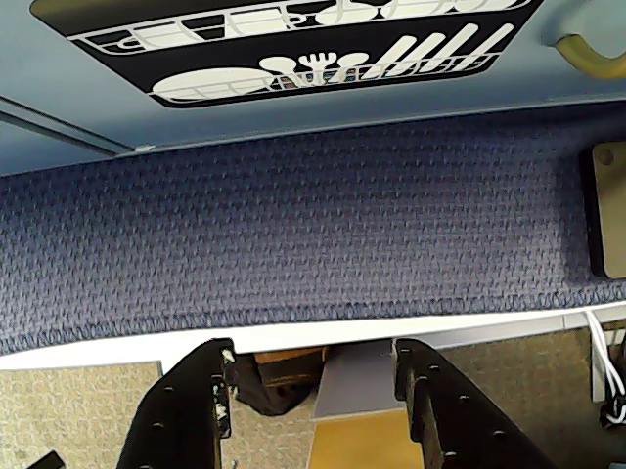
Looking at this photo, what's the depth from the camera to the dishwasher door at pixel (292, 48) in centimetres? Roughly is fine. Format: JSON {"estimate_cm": 18}
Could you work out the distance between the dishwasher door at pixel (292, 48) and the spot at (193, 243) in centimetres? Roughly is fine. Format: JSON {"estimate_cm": 12}
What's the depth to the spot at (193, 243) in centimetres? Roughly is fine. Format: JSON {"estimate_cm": 28}
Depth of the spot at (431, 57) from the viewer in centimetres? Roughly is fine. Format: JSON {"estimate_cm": 20}
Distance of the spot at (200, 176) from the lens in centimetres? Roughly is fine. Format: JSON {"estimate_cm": 27}
